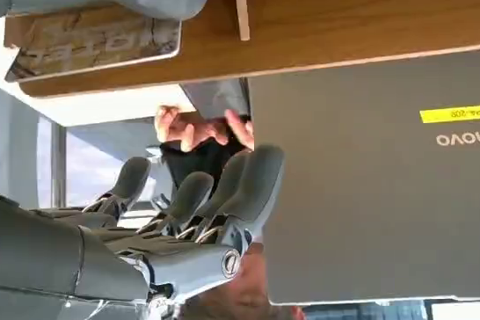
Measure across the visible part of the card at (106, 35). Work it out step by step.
Actual size ≈ 5.5 cm
Opposite edges: (18, 48), (181, 24)
Size in the image = sqrt((181 - 18)^2 + (48 - 24)^2) = 165 px
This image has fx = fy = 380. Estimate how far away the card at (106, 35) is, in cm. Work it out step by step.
Distance = focal length * actual size / size in the image = 380 * 5.5 / 165 = 12.7 cm
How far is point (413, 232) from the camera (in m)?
0.29
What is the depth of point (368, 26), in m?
0.14
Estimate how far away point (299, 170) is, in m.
0.32
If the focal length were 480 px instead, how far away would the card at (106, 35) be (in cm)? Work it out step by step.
Distance = focal length * actual size / size in the image = 480 * 5.5 / 165 = 16.0 cm
